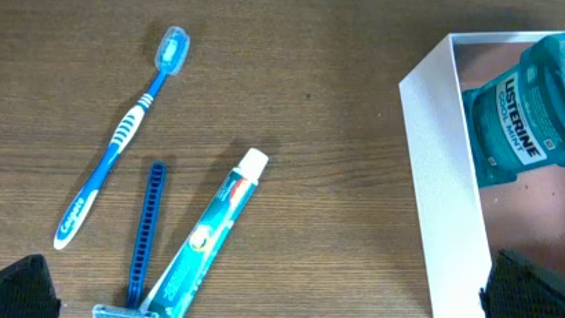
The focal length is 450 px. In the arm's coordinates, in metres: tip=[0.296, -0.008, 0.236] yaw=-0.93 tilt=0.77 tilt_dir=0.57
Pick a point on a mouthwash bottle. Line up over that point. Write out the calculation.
Mouthwash bottle: pixel (546, 119)
Going straight down, the gripper lands at: (247, 266)
Gap right in the image: about 0.165 m
Gap up in the image: about 0.082 m
Image right, in the arm's axes = (cos(yaw), sin(yaw)) = (cos(-0.93), sin(-0.93)) = (0.598, -0.802)
Image up, in the arm's axes = (-sin(yaw), cos(yaw)) = (0.802, 0.598)
Move = gap right * image right + gap up * image up = 0.165 * (0.598, -0.802) + 0.082 * (0.802, 0.598) = (0.164, -0.083) m
Goal = tip + move = (0.296, -0.008) + (0.164, -0.083) = (0.460, -0.091) m
Length of the move = sqrt(0.164^2 + (-0.083)^2) = 0.184 m
Lined up already (within 0.02 m)? 0.184 >= 0.02, so no
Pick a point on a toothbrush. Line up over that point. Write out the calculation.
Toothbrush: pixel (177, 40)
Going straight down, the gripper lands at: (247, 266)
Gap right in the image: about -0.060 m
Gap up in the image: about 0.168 m
Image right, in the arm's axes = (cos(yaw), sin(yaw)) = (cos(-0.93), sin(-0.93)) = (0.598, -0.802)
Image up, in the arm's axes = (-sin(yaw), cos(yaw)) = (0.802, 0.598)
Move = gap right * image right + gap up * image up = -0.060 * (0.598, -0.802) + 0.168 * (0.802, 0.598) = (0.099, 0.149) m
Goal = tip + move = (0.296, -0.008) + (0.099, 0.149) = (0.395, 0.141) m
Length of the move = sqrt(0.099^2 + 0.149^2) = 0.179 m
Lined up already (within 0.02 m)? 0.179 >= 0.02, so no
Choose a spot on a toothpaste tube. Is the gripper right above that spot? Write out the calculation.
Toothpaste tube: pixel (160, 313)
Going straight down, the gripper lands at: (247, 266)
Gap right in the image: about -0.059 m
Gap up in the image: about -0.031 m
Image right, in the arm's axes = (cos(yaw), sin(yaw)) = (cos(-0.93), sin(-0.93)) = (0.598, -0.802)
Image up, in the arm's axes = (-sin(yaw), cos(yaw)) = (0.802, 0.598)
Move = gap right * image right + gap up * image up = -0.059 * (0.598, -0.802) + (-0.031) * (0.802, 0.598) = (-0.060, 0.029) m
Goal = tip + move = (0.296, -0.008) + (-0.060, 0.029) = (0.236, 0.021) m
Length of the move = sqrt((-0.060)^2 + 0.029^2) = 0.067 m
Lined up (within 0.02 m)? 0.067 >= 0.02, so no
